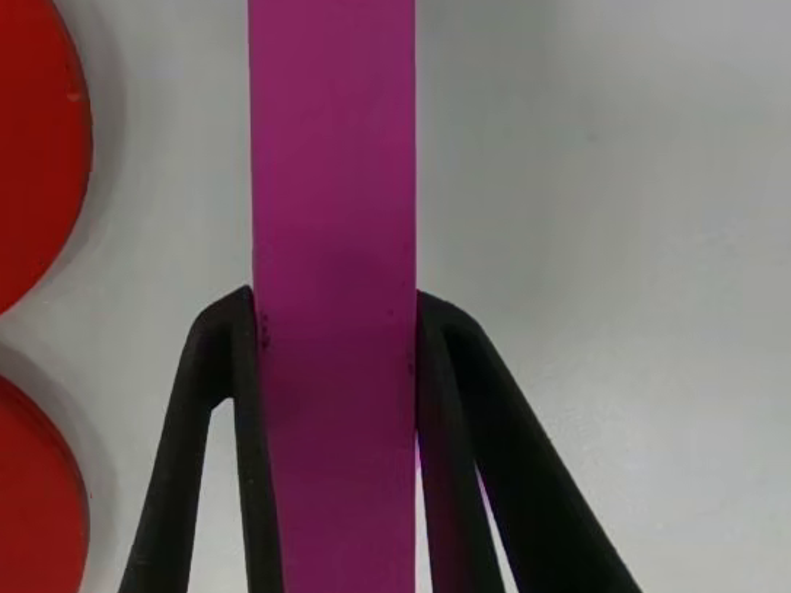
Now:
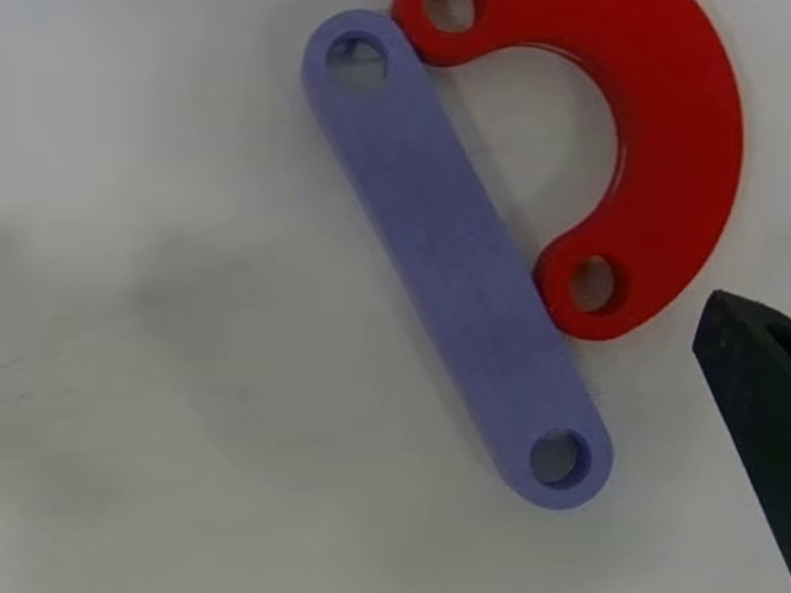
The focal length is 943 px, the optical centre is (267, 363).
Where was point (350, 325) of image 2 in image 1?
out of view
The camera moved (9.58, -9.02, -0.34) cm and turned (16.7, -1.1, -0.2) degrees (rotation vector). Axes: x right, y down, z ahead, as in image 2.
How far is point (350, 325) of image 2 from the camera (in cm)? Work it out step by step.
Match in image 1: out of view, so can't triangulate
Estimated depth ≈ 15.9 cm
